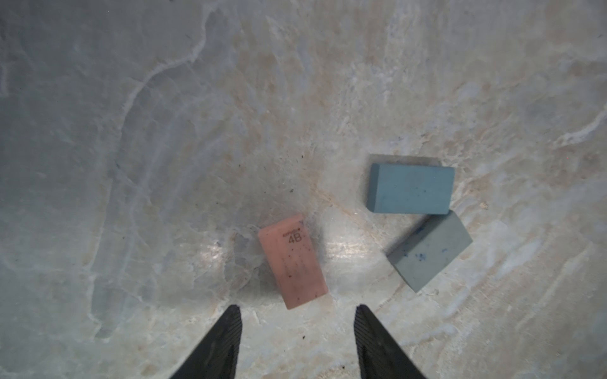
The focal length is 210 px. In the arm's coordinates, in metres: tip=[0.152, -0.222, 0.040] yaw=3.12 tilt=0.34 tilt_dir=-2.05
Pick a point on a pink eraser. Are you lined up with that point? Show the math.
Pink eraser: pixel (289, 251)
Where the gripper would land: (294, 287)
Offset right in the image ~ -0.002 m
Offset up in the image ~ 0.019 m
Image right, in the arm's axes = (cos(yaw), sin(yaw)) = (cos(3.12), sin(3.12)) = (-1.000, 0.022)
Image up, in the arm's axes = (-sin(yaw), cos(yaw)) = (-0.022, -1.000)
Move = offset right * image right + offset up * image up = -0.002 * (-1.000, 0.022) + 0.019 * (-0.022, -1.000) = (0.002, -0.019) m
Target = tip + move = (0.152, -0.222) + (0.002, -0.019) = (0.154, -0.241) m
Length of the move = sqrt(0.002**2 + (-0.019)**2) = 0.019 m
Lined up (within 0.02 m)? 0.019 < 0.02, so yes
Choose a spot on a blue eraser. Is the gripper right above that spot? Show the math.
Blue eraser: pixel (405, 188)
Where the gripper would land: (294, 287)
Offset right in the image ~ 0.059 m
Offset up in the image ~ 0.048 m
Image right, in the arm's axes = (cos(yaw), sin(yaw)) = (cos(3.12), sin(3.12)) = (-1.000, 0.022)
Image up, in the arm's axes = (-sin(yaw), cos(yaw)) = (-0.022, -1.000)
Move = offset right * image right + offset up * image up = 0.059 * (-1.000, 0.022) + 0.048 * (-0.022, -1.000) = (-0.060, -0.047) m
Target = tip + move = (0.152, -0.222) + (-0.060, -0.047) = (0.092, -0.269) m
Length of the move = sqrt((-0.060)**2 + (-0.047)**2) = 0.076 m
Lined up (within 0.02 m)? 0.076 >= 0.02, so no
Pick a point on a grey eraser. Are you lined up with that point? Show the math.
Grey eraser: pixel (441, 238)
Where the gripper would land: (294, 287)
Offset right in the image ~ 0.085 m
Offset up in the image ~ 0.021 m
Image right, in the arm's axes = (cos(yaw), sin(yaw)) = (cos(3.12), sin(3.12)) = (-1.000, 0.022)
Image up, in the arm's axes = (-sin(yaw), cos(yaw)) = (-0.022, -1.000)
Move = offset right * image right + offset up * image up = 0.085 * (-1.000, 0.022) + 0.021 * (-0.022, -1.000) = (-0.085, -0.019) m
Target = tip + move = (0.152, -0.222) + (-0.085, -0.019) = (0.067, -0.241) m
Length of the move = sqrt((-0.085)**2 + (-0.019)**2) = 0.087 m
Lined up (within 0.02 m)? 0.087 >= 0.02, so no
